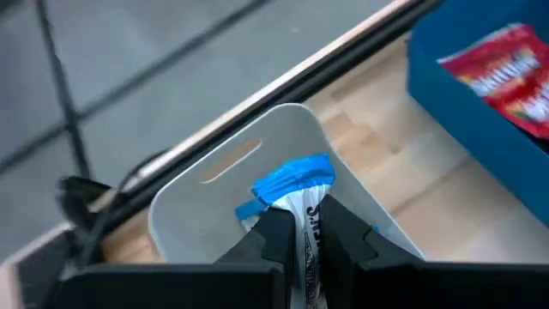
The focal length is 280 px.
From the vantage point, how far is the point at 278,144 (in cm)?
22.3

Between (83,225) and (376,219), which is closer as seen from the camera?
(376,219)

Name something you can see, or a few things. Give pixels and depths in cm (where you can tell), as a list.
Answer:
- clear bin (225, 184)
- blue-and-white candy (296, 190): 9.2 cm

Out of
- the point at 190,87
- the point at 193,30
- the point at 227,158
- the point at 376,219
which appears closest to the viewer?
the point at 376,219

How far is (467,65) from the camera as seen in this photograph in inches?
9.75

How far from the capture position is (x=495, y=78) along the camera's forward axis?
23.5 cm

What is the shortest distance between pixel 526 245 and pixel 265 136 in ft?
0.696

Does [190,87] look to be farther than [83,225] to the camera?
Yes

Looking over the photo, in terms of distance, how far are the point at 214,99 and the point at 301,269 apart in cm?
130.8

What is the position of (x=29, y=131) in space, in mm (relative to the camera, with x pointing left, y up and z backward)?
(1363, 140, -1514)

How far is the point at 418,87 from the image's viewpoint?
240 mm

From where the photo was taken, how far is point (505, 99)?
0.226 metres

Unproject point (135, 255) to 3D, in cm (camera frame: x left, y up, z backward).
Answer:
(13.8, -9.6, -27.0)

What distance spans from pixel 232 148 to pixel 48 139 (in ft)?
5.691

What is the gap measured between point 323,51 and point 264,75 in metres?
1.050

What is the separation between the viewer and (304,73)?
276mm

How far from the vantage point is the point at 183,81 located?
1.398 m

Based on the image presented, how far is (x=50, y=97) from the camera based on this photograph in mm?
1572
